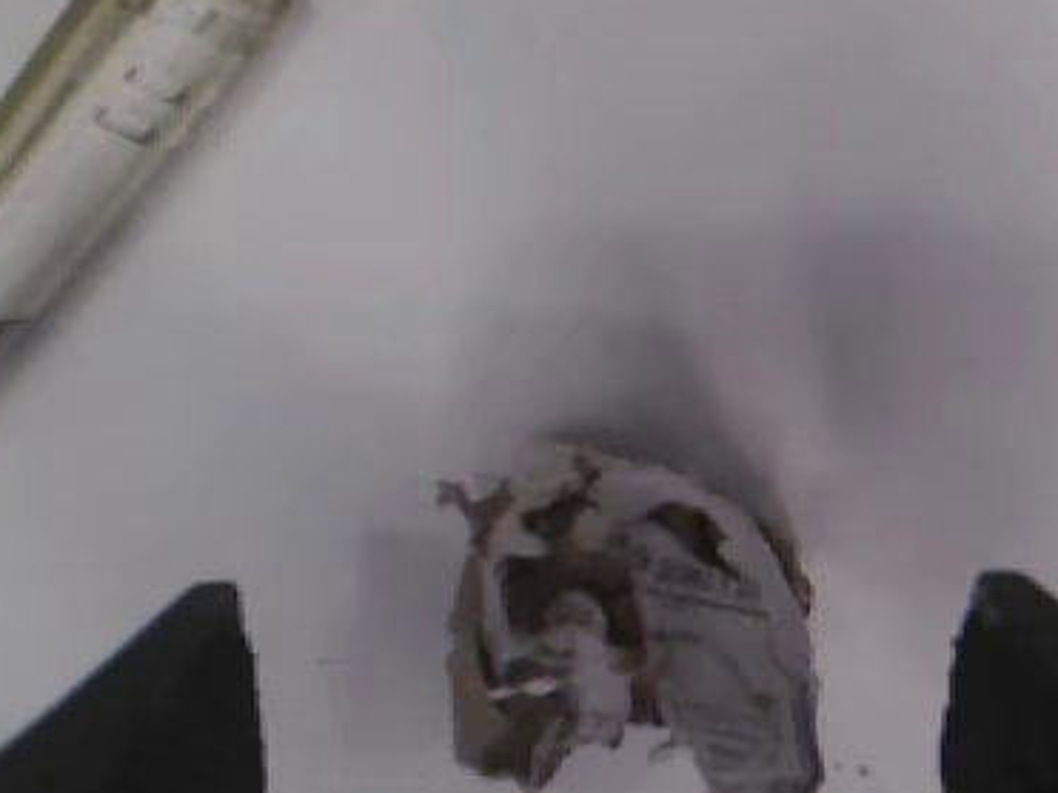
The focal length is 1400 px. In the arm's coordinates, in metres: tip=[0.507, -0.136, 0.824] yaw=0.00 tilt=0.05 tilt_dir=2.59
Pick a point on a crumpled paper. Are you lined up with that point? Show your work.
Crumpled paper: at (631, 651)
Going straight down, the gripper lands at: (596, 557)
Error right in the picture ≈ 0.003 m
Error up in the picture ≈ -0.013 m
Picture right, in the arm's axes = (cos(yaw), sin(yaw)) = (cos(0.00), sin(0.00)) = (1.000, 0.000)
Picture up, in the arm's axes = (-sin(yaw), cos(yaw)) = (0.000, 1.000)
Move = error right · picture right + error up · picture up = 0.003 · (1.000, 0.000) + (-0.013) · (0.000, 1.000) = (0.003, -0.013) m
Goal = tip + move = (0.507, -0.136) + (0.003, -0.013) = (0.510, -0.149) m
Distance to move = √(0.003² + (-0.013)²) = 0.013 m
Lined up (within 0.02 m)? 0.013 < 0.02, so yes
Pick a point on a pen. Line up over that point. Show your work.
Pen: at (35, 209)
Going straight down, the gripper lands at: (596, 557)
Error right in the picture ≈ -0.055 m
Error up in the picture ≈ 0.027 m
Picture right, in the arm's axes = (cos(yaw), sin(yaw)) = (cos(0.00), sin(0.00)) = (1.000, 0.000)
Picture up, in the arm's axes = (-sin(yaw), cos(yaw)) = (0.000, 1.000)
Move = error right · picture right + error up · picture up = -0.055 · (1.000, 0.000) + 0.027 · (0.000, 1.000) = (-0.055, 0.027) m
Goal = tip + move = (0.507, -0.136) + (-0.055, 0.027) = (0.452, -0.109) m
Distance to move = √((-0.055)² + 0.027²) = 0.061 m
Lined up to begin with (within 0.02 m)? 0.061 ≥ 0.02, so no
